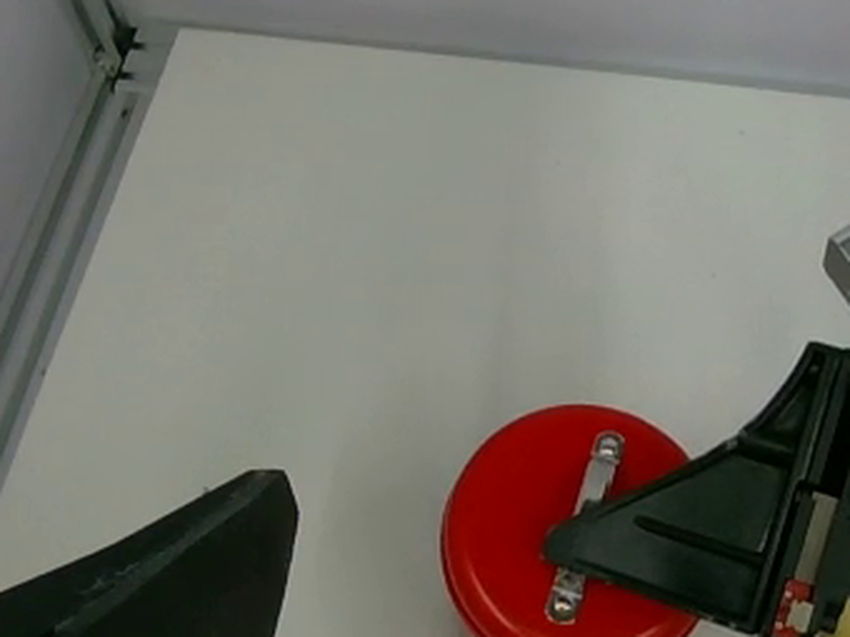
Tell the distance of the fingers tips to the red lid at pixel (513, 490). [millimetres] Digits only.
=> 240
